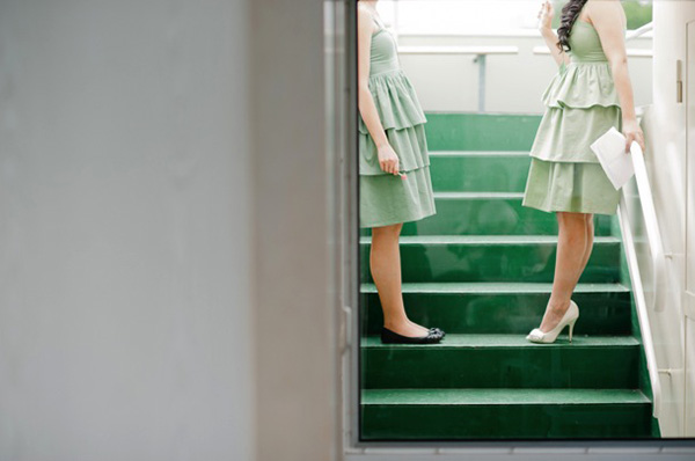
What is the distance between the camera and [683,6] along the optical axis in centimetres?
276

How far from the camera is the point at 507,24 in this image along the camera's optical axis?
2.71m

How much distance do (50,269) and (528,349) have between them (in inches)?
58.9

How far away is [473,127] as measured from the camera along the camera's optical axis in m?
2.75

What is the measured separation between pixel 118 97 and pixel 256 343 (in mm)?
838

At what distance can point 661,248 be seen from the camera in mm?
2818

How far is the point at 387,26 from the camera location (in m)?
2.74

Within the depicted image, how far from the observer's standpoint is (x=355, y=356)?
2848 mm

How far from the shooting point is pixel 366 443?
289 cm

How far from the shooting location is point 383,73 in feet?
9.07

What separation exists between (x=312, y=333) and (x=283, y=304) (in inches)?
4.9

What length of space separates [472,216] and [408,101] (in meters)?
0.40

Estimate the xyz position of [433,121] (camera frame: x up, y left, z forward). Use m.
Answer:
(0.34, -0.26, 2.76)

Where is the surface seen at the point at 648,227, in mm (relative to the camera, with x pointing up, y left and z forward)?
(9, -934, 2793)

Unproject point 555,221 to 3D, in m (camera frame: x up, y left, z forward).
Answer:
(0.03, -0.64, 2.78)

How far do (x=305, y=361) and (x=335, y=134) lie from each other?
2.28 feet

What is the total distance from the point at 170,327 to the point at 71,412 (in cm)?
40

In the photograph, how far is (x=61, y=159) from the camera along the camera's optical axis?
8.77 feet
